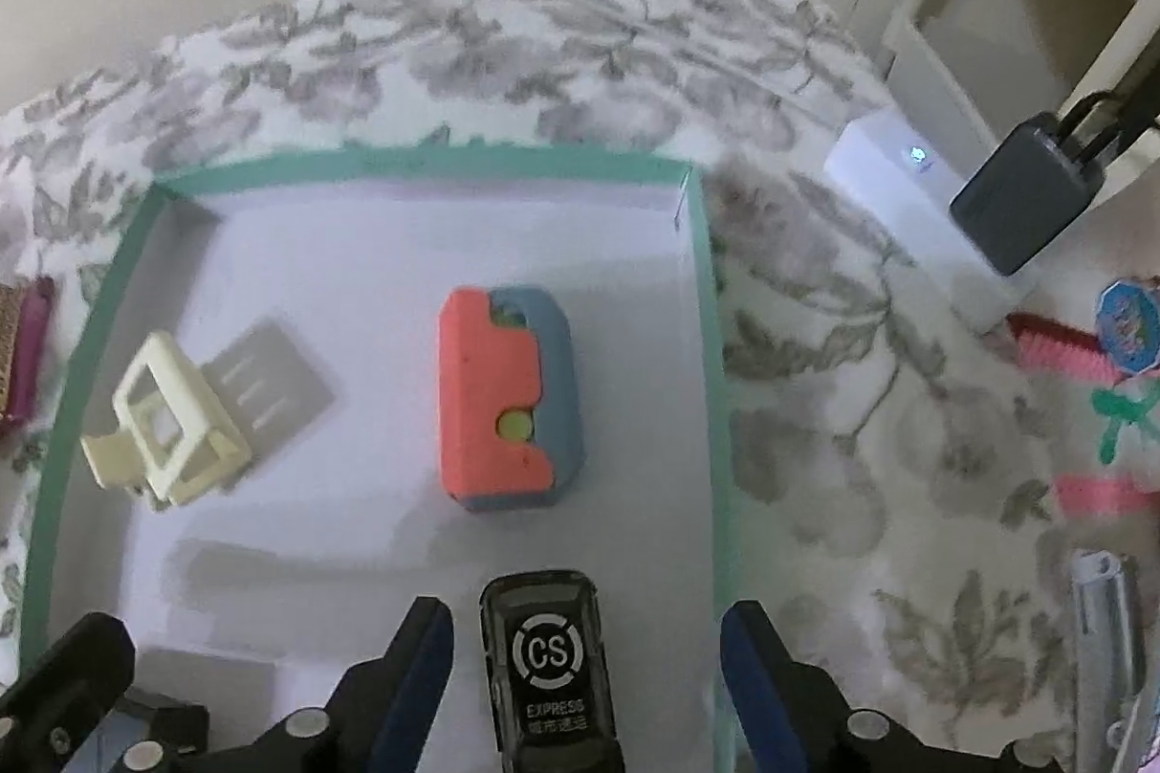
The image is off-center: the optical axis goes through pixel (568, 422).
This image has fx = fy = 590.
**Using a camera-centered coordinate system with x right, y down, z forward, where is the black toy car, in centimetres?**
(-0.7, 6.1, 13.4)

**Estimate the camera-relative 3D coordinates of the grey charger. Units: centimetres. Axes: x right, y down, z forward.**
(17.4, -9.7, 16.2)

